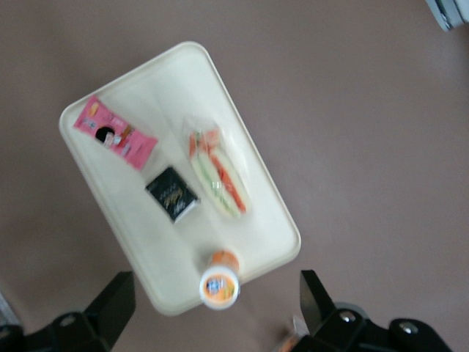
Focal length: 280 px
Suppose the pink snack packet at (97, 120) and the small black packet at (170, 190) switched positions. On which side of the small black packet at (170, 190) would the pink snack packet at (97, 120) then be, right or left? Format: JSON -> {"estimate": "right"}
Suppose the robot spins its wrist half a turn around the camera's viewing axis. Would the pink snack packet at (97, 120) then appear right or left of the small black packet at (170, 190)? Format: JSON -> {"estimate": "right"}
